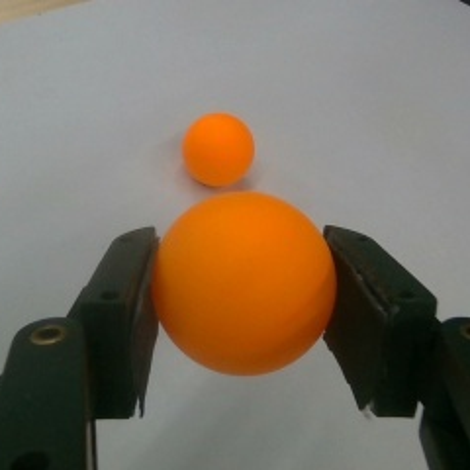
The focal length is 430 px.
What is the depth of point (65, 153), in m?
0.24
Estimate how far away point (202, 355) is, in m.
0.08
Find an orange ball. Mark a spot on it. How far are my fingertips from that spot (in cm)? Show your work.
Where the fingertips would meet: at (234, 263), depth ≈ 11.4 cm
Orange ball: at (243, 282), depth ≈ 6.8 cm
Forward = object depth − fingertip depth = 6.8 − 11.4 = -4.6 cm
Right of the fingertips ≈ -0.2 cm
Down from the fingertips ≈ 0.0 cm
Distance = √(forward² + right² + down²) = √((-4.6)² + (-0.2)² + 0.0²) = 4.6 cm
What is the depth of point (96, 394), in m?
0.07
